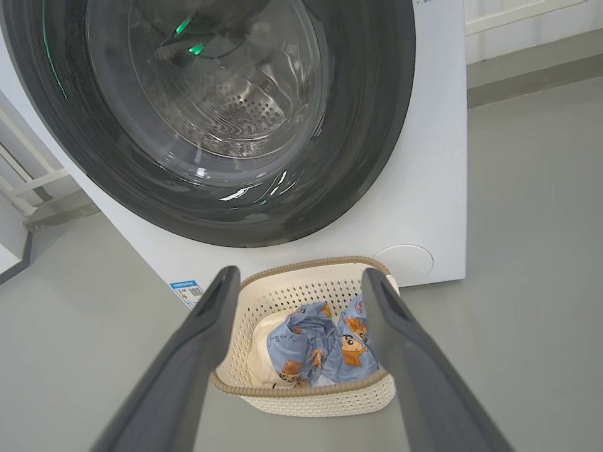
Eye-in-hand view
* **point (151, 103) observed depth (mm):** 434
* **point (581, 231) depth (mm):** 568
* **camera-to-point (340, 31) distance (mm):** 314
* **point (478, 381) depth (mm):** 438
* **depth of point (495, 232) (mm):** 632
* **point (528, 152) minus point (73, 171) depth (mm):** 305
* **estimated 3D distance, point (528, 152) to point (478, 381) (mm):** 626
